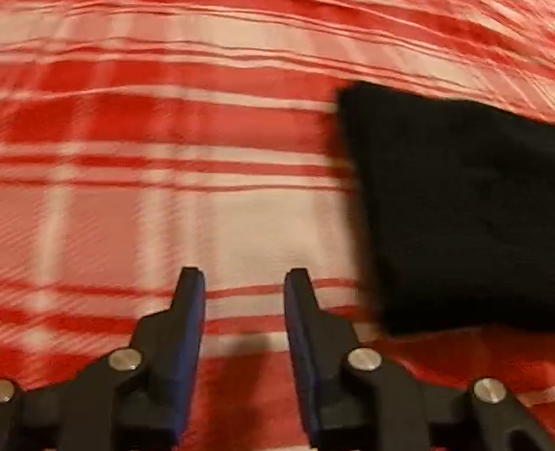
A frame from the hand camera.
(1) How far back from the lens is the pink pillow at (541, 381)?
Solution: no pink pillow in view
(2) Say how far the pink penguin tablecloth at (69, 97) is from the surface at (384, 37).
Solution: pink penguin tablecloth not visible
